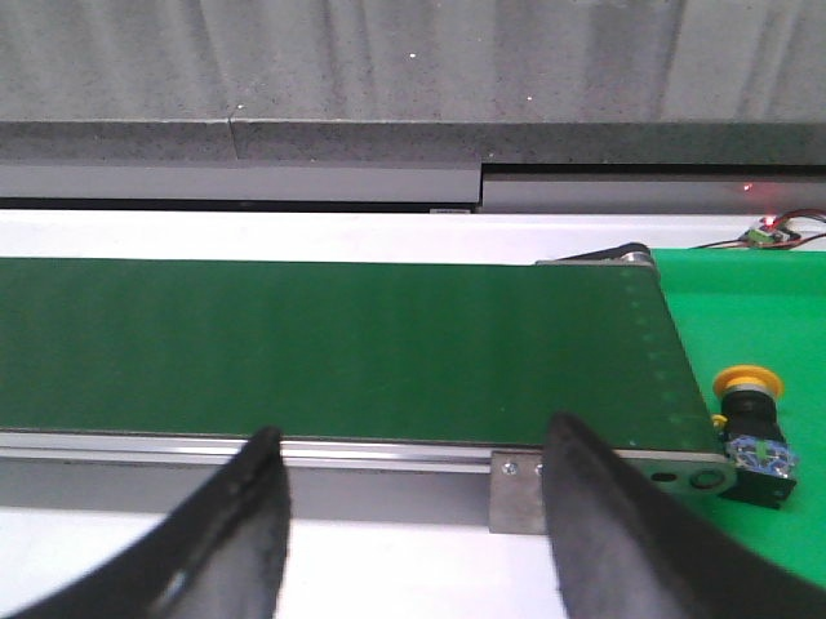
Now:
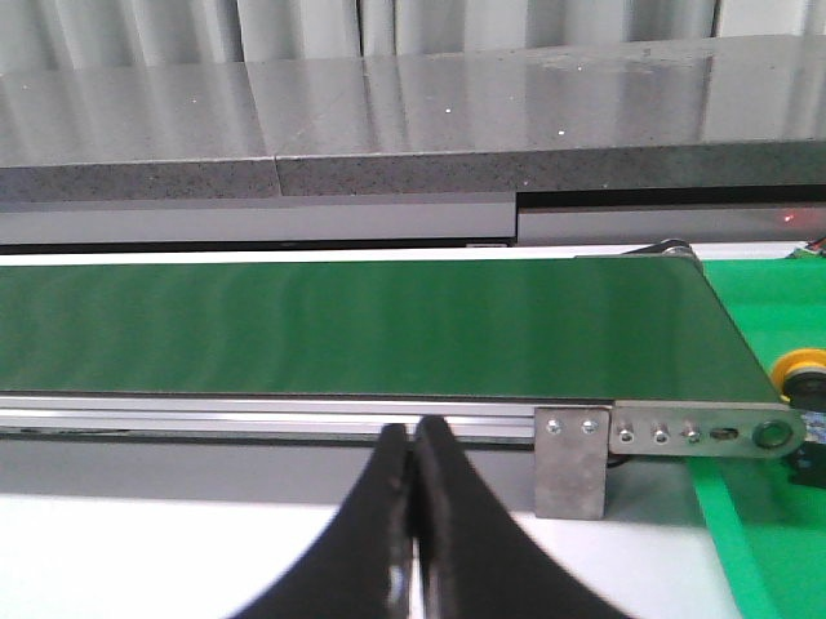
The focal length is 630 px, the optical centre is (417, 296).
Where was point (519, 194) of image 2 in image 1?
[484, 164]
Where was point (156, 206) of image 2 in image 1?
[104, 165]
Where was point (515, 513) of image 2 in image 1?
[470, 528]
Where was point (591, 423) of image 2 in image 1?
[544, 466]
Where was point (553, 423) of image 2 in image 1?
[508, 466]
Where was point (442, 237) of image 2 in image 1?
[405, 202]
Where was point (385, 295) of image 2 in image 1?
[349, 307]
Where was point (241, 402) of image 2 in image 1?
[210, 439]
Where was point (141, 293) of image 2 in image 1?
[98, 296]
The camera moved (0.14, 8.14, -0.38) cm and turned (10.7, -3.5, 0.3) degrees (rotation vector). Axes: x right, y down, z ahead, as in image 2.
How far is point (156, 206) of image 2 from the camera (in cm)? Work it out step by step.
Same point in image 1: (104, 165)
Lens distortion: small
Corrected for the turn = (104, 165) rotated by (-10.7, 3.5, -0.3) degrees = (156, 288)
Disparity in y = 288 - 206 = 82 px
Pixels from centre = 288 - 296 = -8 px
Depth = (focal length * move down - pixels from centre * move ahead) / disparity = (630 * 8.14 - (-8) * (-0.38)) / 82 = (5128.2 - 3.04) / 82 = 5125.16 / 82 = 62.5 cm
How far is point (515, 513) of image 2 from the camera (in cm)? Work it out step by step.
Same point in image 1: (470, 528)
Lens distortion: small
Corrected for the turn = (470, 528) rotated by (-10.7, 3.5, -0.3) degrees = (518, 675)
Disparity in y = 675 - 513 = 162 px
Pixels from centre = 675 - 296 = 379 px
Depth = (focal length * move down - pixels from centre * move ahead) / disparity = (630 * 8.14 - 379 * (-0.38)) / 162 = (5128.2 - (-144.02)) / 162 = 5272.22 / 162 = 32.5 cm
